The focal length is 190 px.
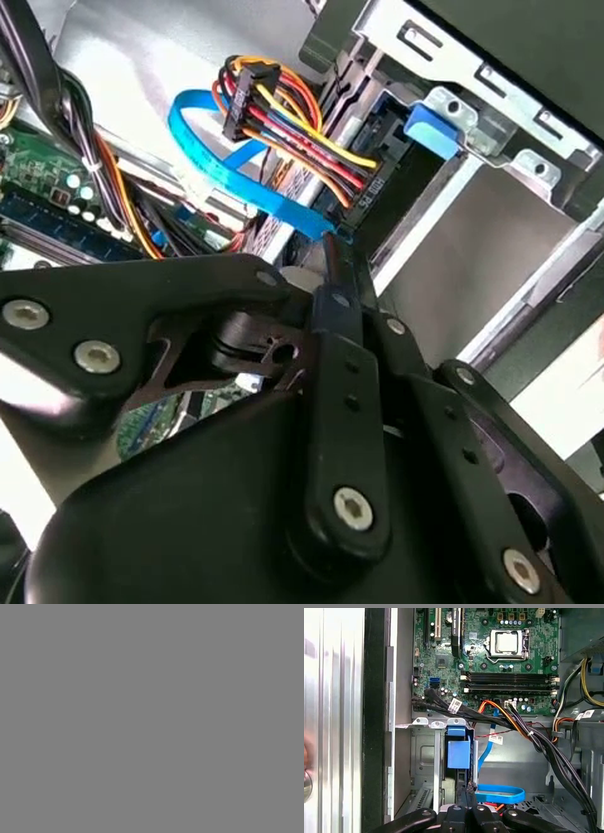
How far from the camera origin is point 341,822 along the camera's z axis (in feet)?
1.13

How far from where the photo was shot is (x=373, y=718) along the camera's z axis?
16.0 cm

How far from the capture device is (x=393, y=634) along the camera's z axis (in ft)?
0.54

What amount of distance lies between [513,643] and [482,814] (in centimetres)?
28.6

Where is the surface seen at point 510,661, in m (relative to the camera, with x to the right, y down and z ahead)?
(0.096, -0.104, 0.311)

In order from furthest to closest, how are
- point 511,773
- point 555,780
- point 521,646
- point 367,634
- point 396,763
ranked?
point 511,773, point 521,646, point 555,780, point 396,763, point 367,634

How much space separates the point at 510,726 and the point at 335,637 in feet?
1.14

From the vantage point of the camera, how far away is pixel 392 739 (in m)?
0.17

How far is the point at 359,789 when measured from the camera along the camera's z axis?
0.34 m

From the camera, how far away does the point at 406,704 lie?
28.7cm

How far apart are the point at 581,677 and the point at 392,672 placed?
0.29 metres

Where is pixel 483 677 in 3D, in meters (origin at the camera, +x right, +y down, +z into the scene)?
(0.050, -0.075, 0.304)

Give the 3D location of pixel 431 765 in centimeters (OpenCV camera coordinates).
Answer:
(-3.9, 7.6, 33.1)

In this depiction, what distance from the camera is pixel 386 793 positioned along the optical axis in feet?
0.54

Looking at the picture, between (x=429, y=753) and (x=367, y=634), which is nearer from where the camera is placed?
(x=367, y=634)

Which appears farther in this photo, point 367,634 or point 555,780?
point 555,780

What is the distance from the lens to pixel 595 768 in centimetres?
22.1

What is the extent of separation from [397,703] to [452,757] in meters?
0.12

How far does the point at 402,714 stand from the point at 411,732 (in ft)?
0.24

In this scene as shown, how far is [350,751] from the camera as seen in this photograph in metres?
0.34

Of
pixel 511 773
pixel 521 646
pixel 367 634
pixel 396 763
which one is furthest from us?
pixel 511 773

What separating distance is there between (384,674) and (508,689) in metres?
0.20

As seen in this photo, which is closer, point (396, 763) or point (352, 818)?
point (396, 763)
